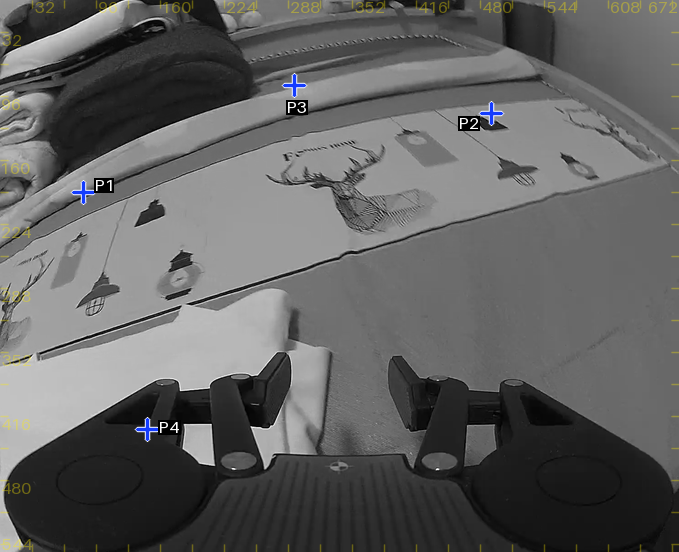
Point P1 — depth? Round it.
Around 60 cm
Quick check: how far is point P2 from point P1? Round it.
Around 89 cm
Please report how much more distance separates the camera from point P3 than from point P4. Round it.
Around 74 cm
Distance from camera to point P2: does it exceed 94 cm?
No
